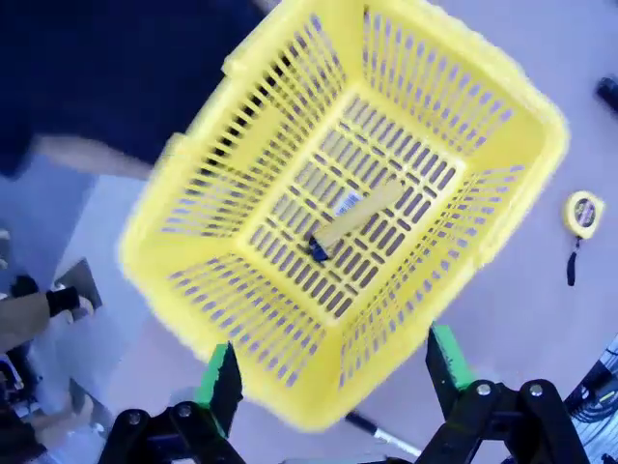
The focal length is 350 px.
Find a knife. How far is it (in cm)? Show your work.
Location: (352, 220)
Edge pixels: (312, 253), (398, 180)
Size in pixels = √((398 - 312)² + (253 - 180)²) = 113 px
True size ≈ 14.2 cm
Depth = focal length × true size / size in pixels = 350 × 14.2 / 113 = 44.0 cm
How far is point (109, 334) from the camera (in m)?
1.619
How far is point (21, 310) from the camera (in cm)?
121.5
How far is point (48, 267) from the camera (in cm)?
175.0
